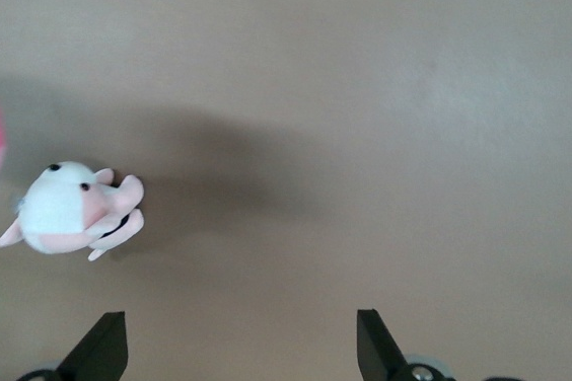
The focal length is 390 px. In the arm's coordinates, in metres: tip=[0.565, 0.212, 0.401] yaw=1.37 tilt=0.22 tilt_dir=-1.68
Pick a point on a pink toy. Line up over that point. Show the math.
Pink toy: at (70, 210)
Going straight down, the gripper lands at: (320, 177)
Error right in the picture ≈ -0.288 m
Error up in the picture ≈ -0.022 m
Picture right, in the arm's axes = (cos(yaw), sin(yaw)) = (cos(1.37), sin(1.37)) = (0.199, 0.980)
Picture up, in the arm's axes = (-sin(yaw), cos(yaw)) = (-0.980, 0.199)
Move = error right × picture right + error up × picture up = -0.288 × (0.199, 0.980) + (-0.022) × (-0.980, 0.199) = (-0.036, -0.287) m
Target = tip + move = (0.565, 0.212) + (-0.036, -0.287) = (0.529, -0.075) m
Length of the move = √((-0.036)² + (-0.287)²) = 0.289 m
Lined up to begin with (within 0.02 m)? 0.289 ≥ 0.02, so no
